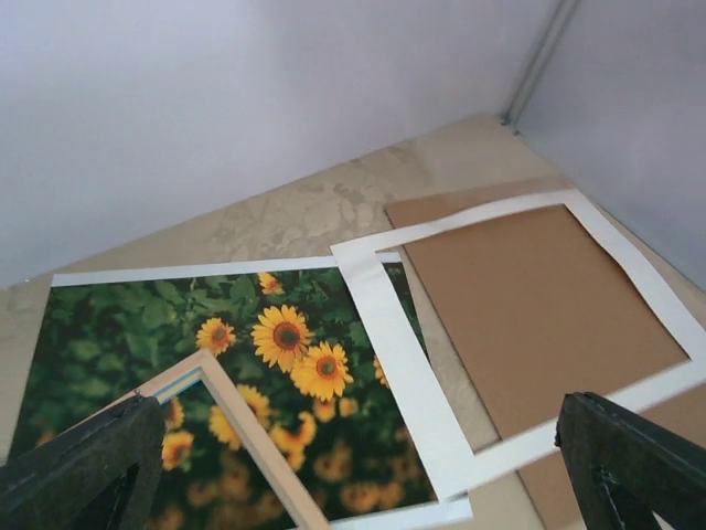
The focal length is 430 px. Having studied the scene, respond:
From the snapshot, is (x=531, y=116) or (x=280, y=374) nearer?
(x=280, y=374)

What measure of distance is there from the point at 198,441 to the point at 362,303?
21.8cm

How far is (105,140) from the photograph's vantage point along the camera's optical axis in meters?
0.398

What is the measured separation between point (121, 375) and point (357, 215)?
0.329m

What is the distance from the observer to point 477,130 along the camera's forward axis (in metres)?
0.717

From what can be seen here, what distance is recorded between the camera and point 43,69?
32.8cm

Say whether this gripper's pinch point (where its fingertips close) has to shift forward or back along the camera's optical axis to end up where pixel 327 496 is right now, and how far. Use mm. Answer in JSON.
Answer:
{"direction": "forward", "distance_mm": 284}

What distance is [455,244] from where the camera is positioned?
0.561m

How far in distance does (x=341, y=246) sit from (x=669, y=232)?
20.11 inches

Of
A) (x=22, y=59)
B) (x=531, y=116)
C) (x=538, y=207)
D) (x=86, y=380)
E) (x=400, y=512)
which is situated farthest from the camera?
(x=531, y=116)

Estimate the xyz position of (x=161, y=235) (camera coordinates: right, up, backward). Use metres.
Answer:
(-0.232, 0.037, -0.515)

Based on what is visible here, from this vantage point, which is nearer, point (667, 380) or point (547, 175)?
point (667, 380)

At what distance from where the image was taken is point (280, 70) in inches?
17.78

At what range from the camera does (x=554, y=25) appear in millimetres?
652

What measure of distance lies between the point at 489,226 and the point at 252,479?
0.420 m

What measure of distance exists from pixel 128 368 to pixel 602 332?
52.7 centimetres

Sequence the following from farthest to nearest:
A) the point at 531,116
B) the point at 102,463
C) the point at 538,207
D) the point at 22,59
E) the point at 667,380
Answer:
1. the point at 531,116
2. the point at 538,207
3. the point at 667,380
4. the point at 22,59
5. the point at 102,463

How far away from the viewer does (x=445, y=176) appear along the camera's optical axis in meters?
0.640

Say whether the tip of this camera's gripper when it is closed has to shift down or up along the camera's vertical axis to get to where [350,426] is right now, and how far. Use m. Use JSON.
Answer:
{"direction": "down", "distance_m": 0.121}

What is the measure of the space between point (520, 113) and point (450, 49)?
0.256 meters

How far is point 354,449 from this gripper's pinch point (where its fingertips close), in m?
0.339

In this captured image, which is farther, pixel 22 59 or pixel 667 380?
pixel 667 380

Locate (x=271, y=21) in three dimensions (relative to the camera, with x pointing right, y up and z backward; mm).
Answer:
(-79, 232, -406)

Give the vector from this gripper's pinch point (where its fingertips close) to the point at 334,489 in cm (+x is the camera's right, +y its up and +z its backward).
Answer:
(-1.9, -16.5, -28.7)

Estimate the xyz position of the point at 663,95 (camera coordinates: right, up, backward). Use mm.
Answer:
(426, 235, -588)

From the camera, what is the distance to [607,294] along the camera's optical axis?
547 mm

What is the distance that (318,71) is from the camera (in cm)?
48.2
